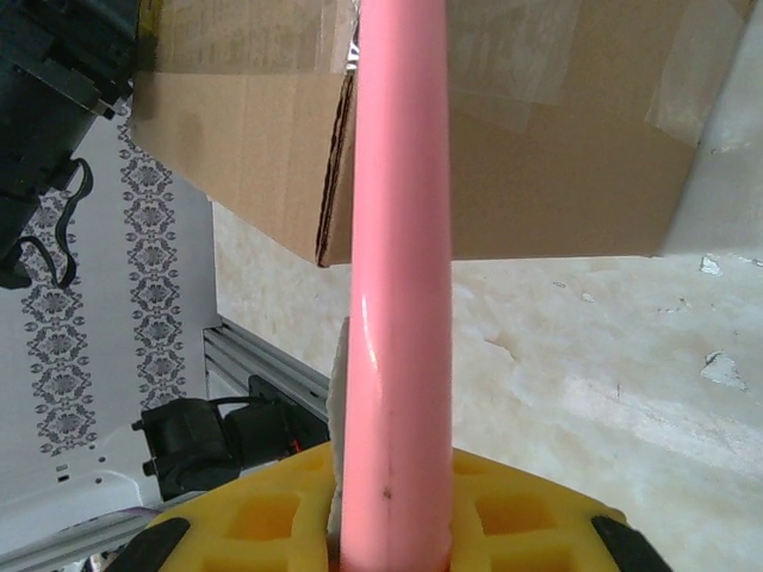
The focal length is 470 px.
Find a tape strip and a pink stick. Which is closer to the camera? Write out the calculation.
Tape strip: pixel (700, 58), depth ≈ 16.3 cm
Pink stick: pixel (398, 470), depth ≈ 5.6 cm
Comparison: 5.6 < 16.3
Closer to the camera: pink stick
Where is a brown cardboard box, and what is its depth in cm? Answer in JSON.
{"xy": [581, 98], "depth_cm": 13.0}
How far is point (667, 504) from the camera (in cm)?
21.2
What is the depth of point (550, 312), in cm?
25.2
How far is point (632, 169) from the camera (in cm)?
16.0
